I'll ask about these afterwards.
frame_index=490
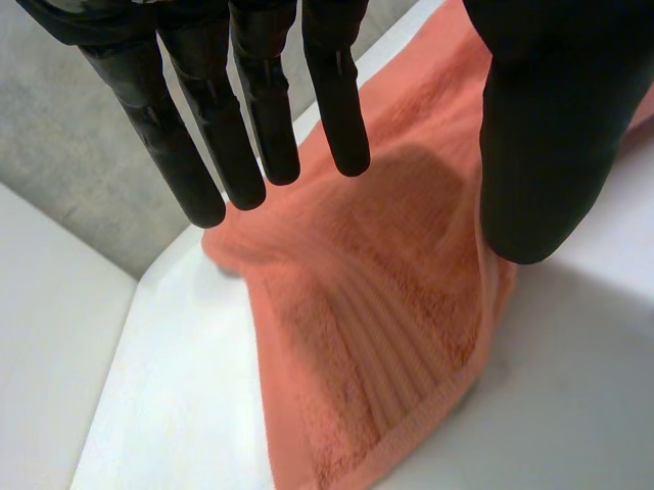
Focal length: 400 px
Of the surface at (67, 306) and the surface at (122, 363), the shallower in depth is the surface at (122, 363).
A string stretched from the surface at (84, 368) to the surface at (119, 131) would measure 344 millimeters.
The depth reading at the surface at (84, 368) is 400 millimeters.
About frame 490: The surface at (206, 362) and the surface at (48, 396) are 190 millimeters apart.
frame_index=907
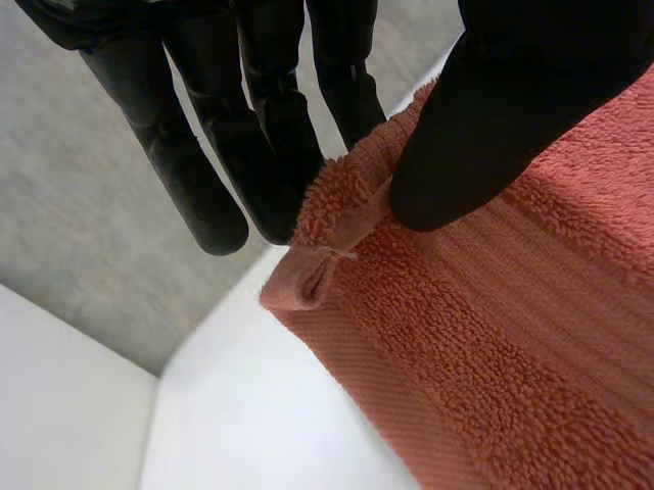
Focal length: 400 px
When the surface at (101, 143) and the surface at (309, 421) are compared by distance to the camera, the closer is the surface at (309, 421).
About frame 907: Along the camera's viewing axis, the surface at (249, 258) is 575 millimeters out.
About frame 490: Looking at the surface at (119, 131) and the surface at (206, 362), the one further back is the surface at (119, 131).
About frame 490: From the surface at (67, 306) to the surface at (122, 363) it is 121 millimeters.
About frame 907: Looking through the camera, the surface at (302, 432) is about 248 millimeters away.
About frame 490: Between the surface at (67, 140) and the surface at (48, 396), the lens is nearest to the surface at (48, 396).
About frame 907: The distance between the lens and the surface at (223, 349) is 438 millimeters.
